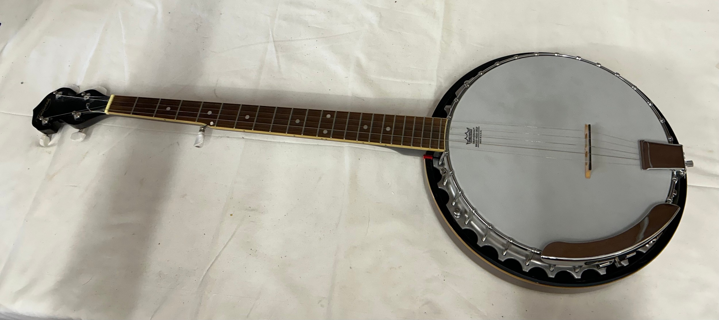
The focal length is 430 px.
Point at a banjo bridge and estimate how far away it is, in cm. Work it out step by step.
Pixel: (587, 151)
Edge pixels: (587, 178), (588, 124)
Apparent size = √((588 − 587)² + (178 − 124)²) = 54 px
Real size ≈ 6.8 cm
Distance from the camera = focal length × real size ÷ apparent size = 430 × 6.8 ÷ 54 = 54.1 cm
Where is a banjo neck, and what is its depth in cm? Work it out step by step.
Pixel: (292, 121)
Edge pixels: (108, 103), (441, 135)
Apparent size = √((441 − 108)² + (135 − 103)²) = 335 px
Real size ≈ 48.2 cm
Distance from the camera = focal length × real size ÷ apparent size = 430 × 48.2 ÷ 335 = 61.9 cm
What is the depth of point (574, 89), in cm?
58.7
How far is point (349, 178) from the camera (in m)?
0.651
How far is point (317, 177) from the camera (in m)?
0.653
